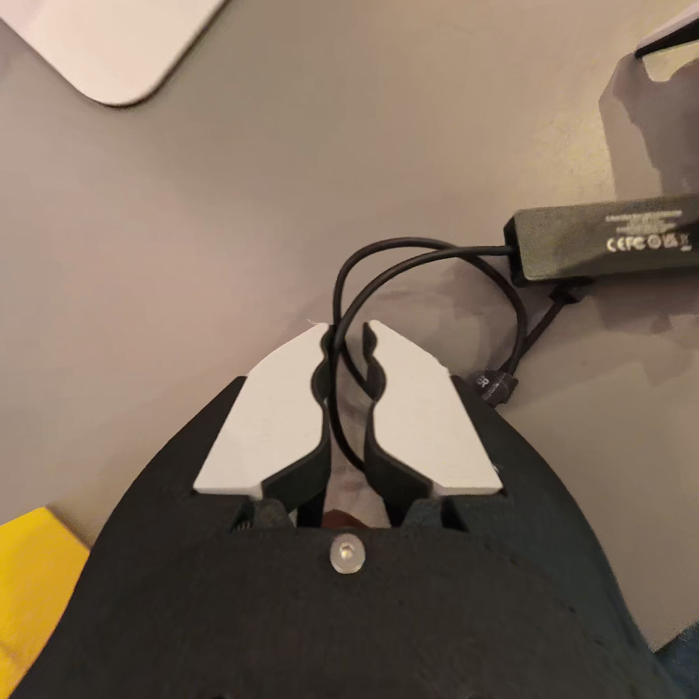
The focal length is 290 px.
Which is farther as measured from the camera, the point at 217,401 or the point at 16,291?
the point at 16,291

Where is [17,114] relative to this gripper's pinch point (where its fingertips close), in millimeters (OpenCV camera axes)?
(-178, -116, 15)

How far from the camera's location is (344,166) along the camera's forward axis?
0.497ft

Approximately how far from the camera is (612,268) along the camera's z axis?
123 millimetres

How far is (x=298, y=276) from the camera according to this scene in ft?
0.51

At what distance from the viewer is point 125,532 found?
55mm

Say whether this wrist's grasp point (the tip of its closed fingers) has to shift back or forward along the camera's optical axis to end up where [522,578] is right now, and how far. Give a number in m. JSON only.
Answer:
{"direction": "back", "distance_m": 0.097}

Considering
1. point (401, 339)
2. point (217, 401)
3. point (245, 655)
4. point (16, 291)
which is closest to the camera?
point (245, 655)

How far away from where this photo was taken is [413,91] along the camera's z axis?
14.7 centimetres

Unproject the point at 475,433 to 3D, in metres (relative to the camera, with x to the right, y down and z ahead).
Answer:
(0.032, 0.021, 0.074)

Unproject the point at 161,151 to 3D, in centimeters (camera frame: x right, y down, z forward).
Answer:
(-10.0, -10.5, 15.5)

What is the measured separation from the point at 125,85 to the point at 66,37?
38 millimetres

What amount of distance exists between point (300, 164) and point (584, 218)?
134 mm

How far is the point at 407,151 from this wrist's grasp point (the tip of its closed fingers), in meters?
0.10

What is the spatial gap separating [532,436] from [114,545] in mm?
174

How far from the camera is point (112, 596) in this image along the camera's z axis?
0.05 m

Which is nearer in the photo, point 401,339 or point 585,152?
point 401,339

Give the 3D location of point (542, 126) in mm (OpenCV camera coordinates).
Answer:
(95, -110, 145)

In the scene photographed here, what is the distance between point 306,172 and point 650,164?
0.556 ft

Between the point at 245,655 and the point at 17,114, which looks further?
the point at 17,114

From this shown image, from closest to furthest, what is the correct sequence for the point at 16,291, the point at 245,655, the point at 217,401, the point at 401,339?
the point at 245,655, the point at 217,401, the point at 401,339, the point at 16,291

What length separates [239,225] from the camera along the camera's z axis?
0.513 feet

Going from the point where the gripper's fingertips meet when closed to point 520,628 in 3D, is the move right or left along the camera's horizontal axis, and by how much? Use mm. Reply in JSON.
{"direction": "right", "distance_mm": 24}

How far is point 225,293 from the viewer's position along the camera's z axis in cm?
15.9

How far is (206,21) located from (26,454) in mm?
256

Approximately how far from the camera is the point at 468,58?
0.14 meters

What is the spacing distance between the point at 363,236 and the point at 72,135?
0.541 ft
